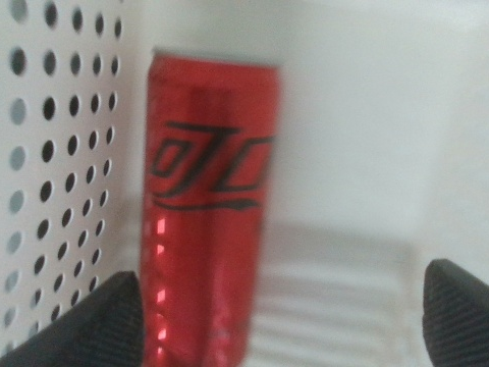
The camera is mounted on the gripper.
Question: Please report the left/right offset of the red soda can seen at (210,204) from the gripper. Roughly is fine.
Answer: 3cm to the left.

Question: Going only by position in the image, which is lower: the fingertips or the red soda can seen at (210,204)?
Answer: The fingertips.

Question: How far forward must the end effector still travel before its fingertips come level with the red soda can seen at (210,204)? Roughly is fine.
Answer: Roughly 8cm.

